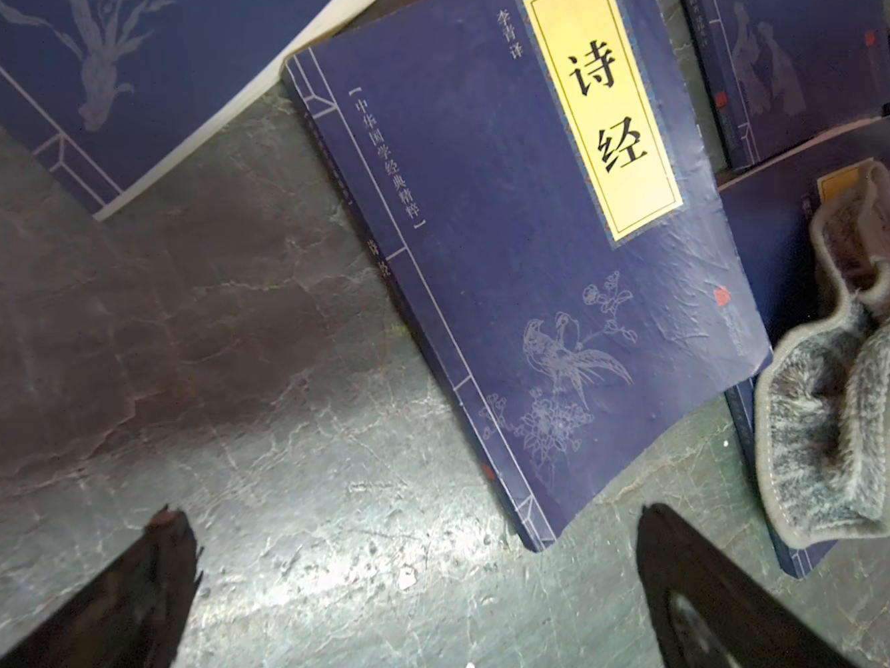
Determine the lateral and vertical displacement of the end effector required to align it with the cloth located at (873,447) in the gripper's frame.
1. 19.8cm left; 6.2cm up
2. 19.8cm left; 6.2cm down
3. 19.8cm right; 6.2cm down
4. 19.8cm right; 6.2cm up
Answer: 3.
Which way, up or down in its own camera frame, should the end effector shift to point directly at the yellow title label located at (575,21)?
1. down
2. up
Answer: 2.
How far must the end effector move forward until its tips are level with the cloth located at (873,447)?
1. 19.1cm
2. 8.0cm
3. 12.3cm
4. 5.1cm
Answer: 2.
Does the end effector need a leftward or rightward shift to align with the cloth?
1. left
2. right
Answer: 2.
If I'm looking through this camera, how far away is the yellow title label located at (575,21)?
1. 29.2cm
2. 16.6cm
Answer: 2.
